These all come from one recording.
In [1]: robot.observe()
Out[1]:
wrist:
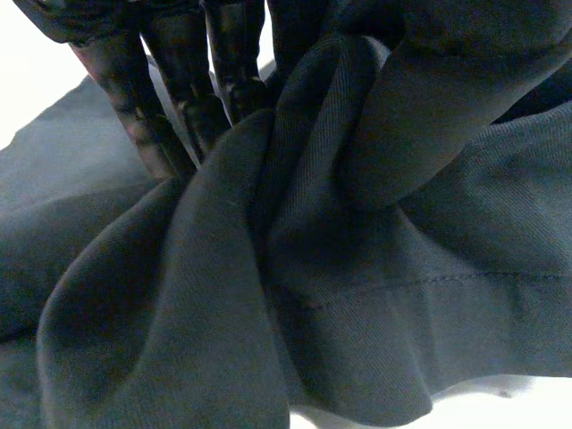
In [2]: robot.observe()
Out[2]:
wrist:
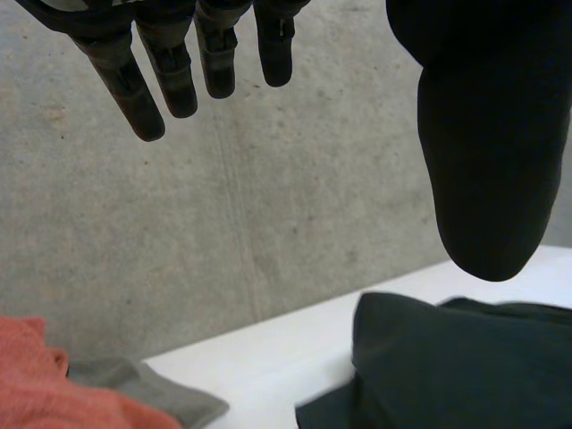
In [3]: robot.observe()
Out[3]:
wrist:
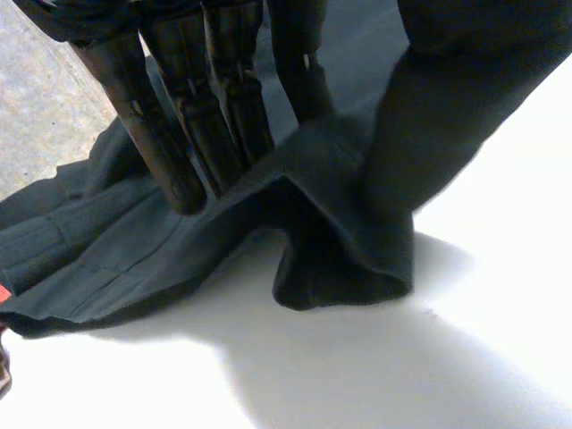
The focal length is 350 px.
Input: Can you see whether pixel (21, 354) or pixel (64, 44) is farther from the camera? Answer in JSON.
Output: {"value": "pixel (64, 44)"}
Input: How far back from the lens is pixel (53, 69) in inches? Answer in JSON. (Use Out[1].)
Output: {"value_in": 21.8}
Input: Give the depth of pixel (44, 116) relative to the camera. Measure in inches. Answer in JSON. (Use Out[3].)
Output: {"value_in": 20.6}
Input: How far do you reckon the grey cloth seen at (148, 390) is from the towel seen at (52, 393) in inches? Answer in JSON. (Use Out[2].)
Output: {"value_in": 6.1}
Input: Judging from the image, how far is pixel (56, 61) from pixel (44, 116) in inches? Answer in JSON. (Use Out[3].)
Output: {"value_in": 3.3}
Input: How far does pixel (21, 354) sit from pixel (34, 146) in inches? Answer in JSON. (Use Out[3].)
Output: {"value_in": 17.7}
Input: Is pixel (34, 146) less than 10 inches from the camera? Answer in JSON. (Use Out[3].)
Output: {"value": false}
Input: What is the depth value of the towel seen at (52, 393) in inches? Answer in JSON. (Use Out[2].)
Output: {"value_in": 12.6}
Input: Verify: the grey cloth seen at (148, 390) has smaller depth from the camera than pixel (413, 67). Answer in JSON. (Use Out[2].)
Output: {"value": true}
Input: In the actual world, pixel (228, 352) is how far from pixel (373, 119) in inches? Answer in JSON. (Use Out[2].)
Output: {"value_in": 20.7}
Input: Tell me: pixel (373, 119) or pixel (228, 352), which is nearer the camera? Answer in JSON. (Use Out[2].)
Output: {"value": "pixel (228, 352)"}
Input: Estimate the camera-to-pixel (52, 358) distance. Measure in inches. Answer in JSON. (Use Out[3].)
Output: {"value_in": 6.6}
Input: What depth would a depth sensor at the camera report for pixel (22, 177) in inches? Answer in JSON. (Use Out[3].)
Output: {"value_in": 20.5}
